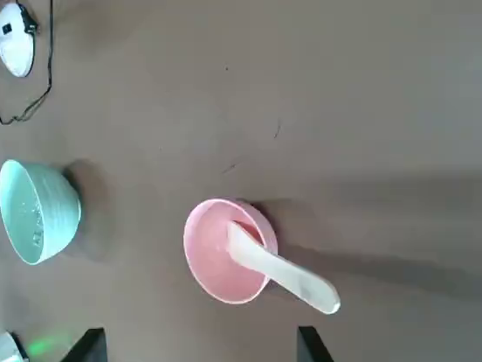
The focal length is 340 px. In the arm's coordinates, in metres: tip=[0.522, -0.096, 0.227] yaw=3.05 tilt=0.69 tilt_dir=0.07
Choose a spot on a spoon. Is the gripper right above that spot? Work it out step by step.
Spoon: pixel (315, 290)
Where the gripper would land: (364, 226)
Gap right in the picture ≈ -0.002 m
Gap up in the picture ≈ -0.029 m
Picture right, in the arm's axes = (cos(yaw), sin(yaw)) = (cos(3.05), sin(3.05)) = (-0.996, 0.091)
Picture up, in the arm's axes = (-sin(yaw), cos(yaw)) = (-0.091, -0.996)
Move = gap right * picture right + gap up * picture up = -0.002 * (-0.996, 0.091) + (-0.029) * (-0.091, -0.996) = (0.005, 0.029) m
Goal = tip + move = (0.522, -0.096) + (0.005, 0.029) = (0.527, -0.067) m
Length of the move = sqrt(0.005^2 + 0.029^2) = 0.029 m
Lined up (within 0.02 m)? 0.029 >= 0.02, so no
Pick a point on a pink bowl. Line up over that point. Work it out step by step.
Pink bowl: pixel (234, 284)
Where the gripper would land: (364, 226)
Gap right in the picture ≈ -0.131 m
Gap up in the picture ≈ -0.084 m
Picture right, in the arm's axes = (cos(yaw), sin(yaw)) = (cos(3.05), sin(3.05)) = (-0.996, 0.091)
Picture up, in the arm's axes = (-sin(yaw), cos(yaw)) = (-0.091, -0.996)
Move = gap right * picture right + gap up * picture up = -0.131 * (-0.996, 0.091) + (-0.084) * (-0.091, -0.996) = (0.138, 0.072) m
Goal = tip + move = (0.522, -0.096) + (0.138, 0.072) = (0.660, -0.024) m
Length of the move = sqrt(0.138^2 + 0.072^2) = 0.156 m
Lined up to begin with (within 0.02 m)? 0.156 >= 0.02, so no
